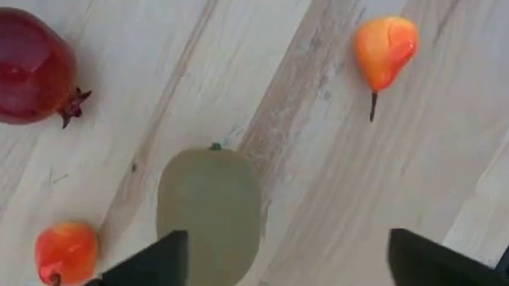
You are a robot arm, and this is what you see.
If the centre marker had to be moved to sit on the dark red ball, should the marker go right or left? Left
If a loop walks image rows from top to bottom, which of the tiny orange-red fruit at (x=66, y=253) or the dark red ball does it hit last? The tiny orange-red fruit
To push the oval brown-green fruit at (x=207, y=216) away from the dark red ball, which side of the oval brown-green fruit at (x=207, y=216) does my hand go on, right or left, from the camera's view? Left
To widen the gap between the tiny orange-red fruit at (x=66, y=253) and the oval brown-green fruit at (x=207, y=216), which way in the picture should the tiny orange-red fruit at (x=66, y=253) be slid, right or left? Left
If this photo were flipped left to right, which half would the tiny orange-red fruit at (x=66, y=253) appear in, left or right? Right
